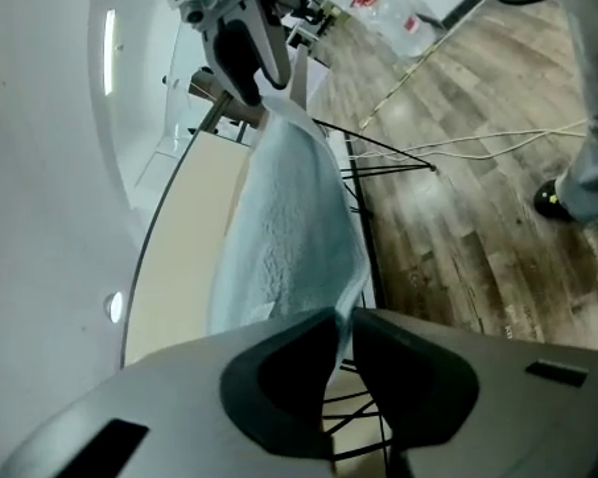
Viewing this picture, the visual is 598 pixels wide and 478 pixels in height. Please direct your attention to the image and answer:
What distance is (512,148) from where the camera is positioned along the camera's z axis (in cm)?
42.4

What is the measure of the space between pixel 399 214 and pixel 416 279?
0.346 meters

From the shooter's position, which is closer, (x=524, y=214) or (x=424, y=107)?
(x=524, y=214)

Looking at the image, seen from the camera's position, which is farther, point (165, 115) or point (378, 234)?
point (165, 115)

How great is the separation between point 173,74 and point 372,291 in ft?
13.434

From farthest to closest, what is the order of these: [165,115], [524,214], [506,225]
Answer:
[165,115], [506,225], [524,214]

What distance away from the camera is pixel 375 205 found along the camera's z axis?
111.1cm

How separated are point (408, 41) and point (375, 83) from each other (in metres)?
0.483

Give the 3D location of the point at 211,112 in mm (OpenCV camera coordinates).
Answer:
(-558, -738, 1055)

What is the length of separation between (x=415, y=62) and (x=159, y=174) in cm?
416.5

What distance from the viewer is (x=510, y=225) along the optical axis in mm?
450

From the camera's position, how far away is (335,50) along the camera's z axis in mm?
2281

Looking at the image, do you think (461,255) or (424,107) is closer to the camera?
(461,255)

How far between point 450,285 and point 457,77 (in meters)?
1.054

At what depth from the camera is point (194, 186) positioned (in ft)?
2.548

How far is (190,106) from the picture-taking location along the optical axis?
2.982 metres

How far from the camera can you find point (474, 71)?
524 mm

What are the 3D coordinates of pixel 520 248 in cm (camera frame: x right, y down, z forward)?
(71.5, 6.0, 41.4)

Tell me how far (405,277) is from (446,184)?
47.8 cm

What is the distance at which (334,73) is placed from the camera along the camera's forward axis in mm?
2117

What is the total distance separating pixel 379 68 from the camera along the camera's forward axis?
1.243 metres

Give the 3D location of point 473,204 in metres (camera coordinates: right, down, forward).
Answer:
(0.670, -0.122, 0.584)

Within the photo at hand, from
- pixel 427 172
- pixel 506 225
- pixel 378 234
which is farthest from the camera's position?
pixel 378 234
